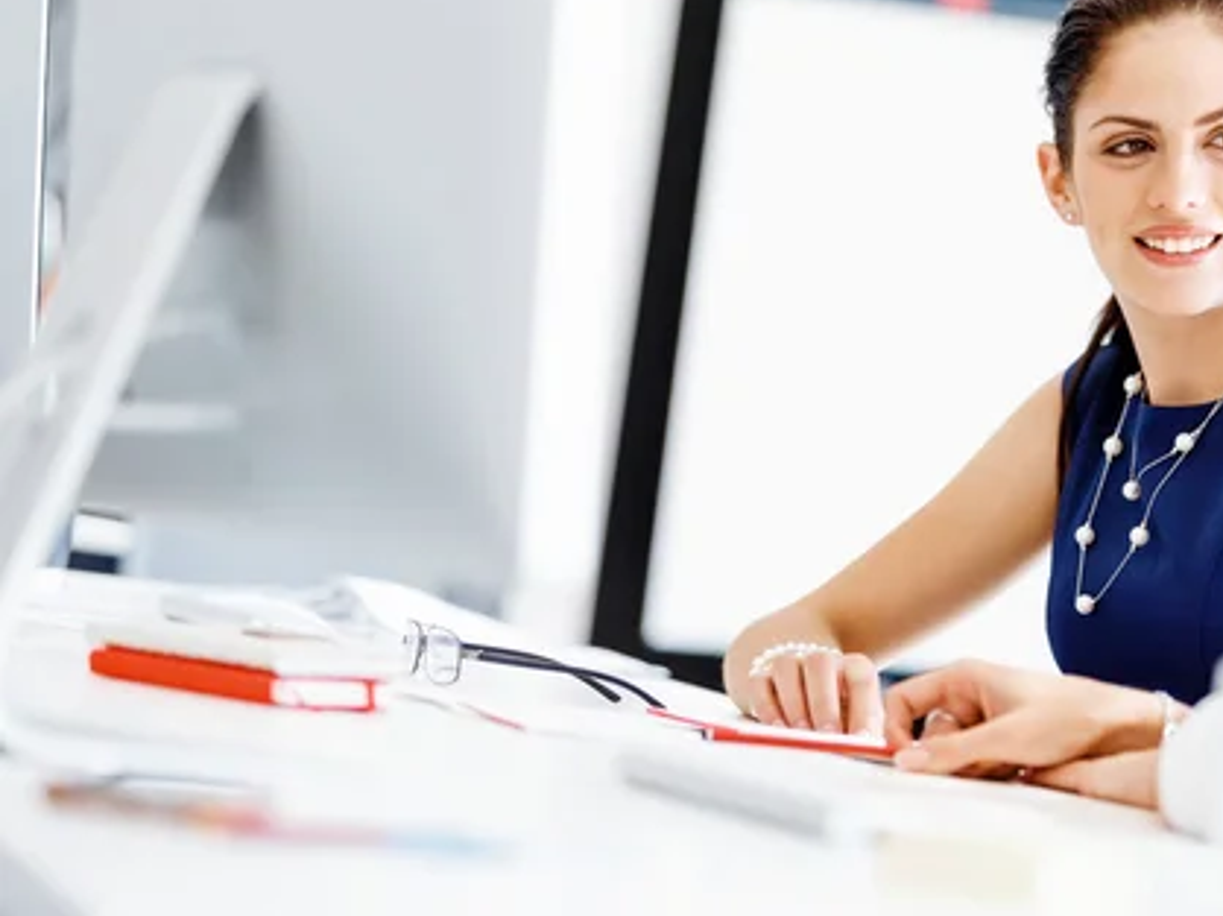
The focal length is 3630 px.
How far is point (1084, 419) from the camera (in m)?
2.958
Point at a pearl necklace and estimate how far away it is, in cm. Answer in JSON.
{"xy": [1174, 455], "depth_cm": 282.8}
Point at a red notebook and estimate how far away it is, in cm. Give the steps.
Location: (235, 680)
Edges: (89, 659), (375, 700)
Apparent size = √((375 − 89)² + (700 − 659)²) = 289 px
True size ≈ 17.5 cm
Distance = focal length × true size / apparent size = 3630 × 17.5 / 289 = 219.8 cm
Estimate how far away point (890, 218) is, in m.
3.956
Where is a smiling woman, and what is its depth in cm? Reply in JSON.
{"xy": [1160, 402], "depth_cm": 287.6}
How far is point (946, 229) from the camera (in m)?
3.971
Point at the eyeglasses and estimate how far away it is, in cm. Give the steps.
Location: (460, 651)
Edges: (402, 645), (662, 703)
Apparent size = √((662 − 402)² + (703 − 645)²) = 266 px
True size ≈ 18.0 cm
Distance = focal length × true size / apparent size = 3630 × 18.0 / 266 = 245.6 cm
